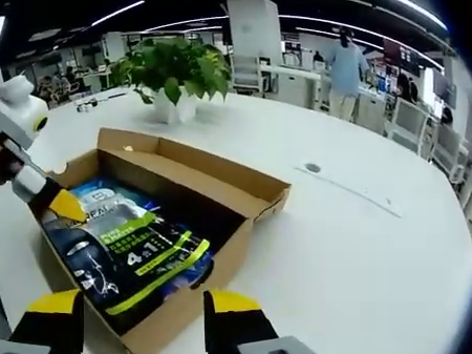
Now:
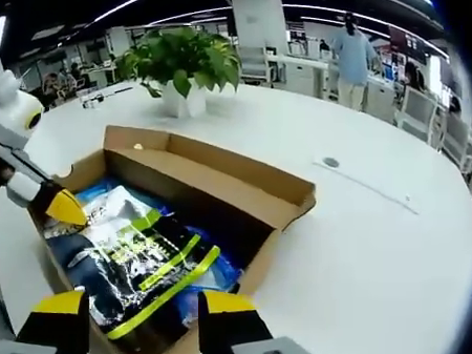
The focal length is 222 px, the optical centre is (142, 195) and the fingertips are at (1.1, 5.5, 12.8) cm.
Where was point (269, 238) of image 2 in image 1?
[241, 227]
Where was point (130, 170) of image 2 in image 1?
[121, 169]
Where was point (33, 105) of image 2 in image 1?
[42, 108]
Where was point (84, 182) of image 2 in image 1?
[78, 179]
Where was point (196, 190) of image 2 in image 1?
[180, 186]
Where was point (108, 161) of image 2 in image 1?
[101, 160]
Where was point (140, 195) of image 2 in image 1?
[128, 192]
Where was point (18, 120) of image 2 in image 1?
[29, 120]
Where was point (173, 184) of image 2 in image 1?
[159, 181]
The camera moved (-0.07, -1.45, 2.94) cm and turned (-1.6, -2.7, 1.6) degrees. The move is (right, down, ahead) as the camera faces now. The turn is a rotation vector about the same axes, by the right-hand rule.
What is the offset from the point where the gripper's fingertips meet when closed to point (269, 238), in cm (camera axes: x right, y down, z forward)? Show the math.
Match in image 1: (241, 227)
Lens distortion: too large to triangulate
Depth by eye: about 14.9 cm
Right of the camera: about 9.8 cm
Down from the camera: about 3.3 cm
Offset = (right, down, depth) - fingertips = (9.8, 3.3, 14.9) - (1.1, 5.5, 12.8) = (8.7, -2.2, 2.1) cm
If I closed now, would that point be between the fingertips? no
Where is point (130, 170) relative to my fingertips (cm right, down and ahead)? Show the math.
Match in image 1: (121, 169)
Lens distortion: small
Without the rotation = (121, 169) rotated by (1.6, 2.7, -1.6) degrees = (131, 163)
Shift in y = 163 - 170 = -7 px, too small to triangulate
Depth by eye: about 31.5 cm
Right of the camera = (x - centre x) * depth / focal length = (130 - 142) * 31.5 / 222 = -1.7 cm
Down from the camera = (y - centre y) * depth / focal length = (170 - 195) * 31.5 / 222 = -3.5 cm
Offset = (right, down, depth) - fingertips = (-1.7, -3.5, 31.5) - (1.1, 5.5, 12.8) = (-2.8, -9.0, 18.7) cm
If I closed now, would that point be between the fingertips? no
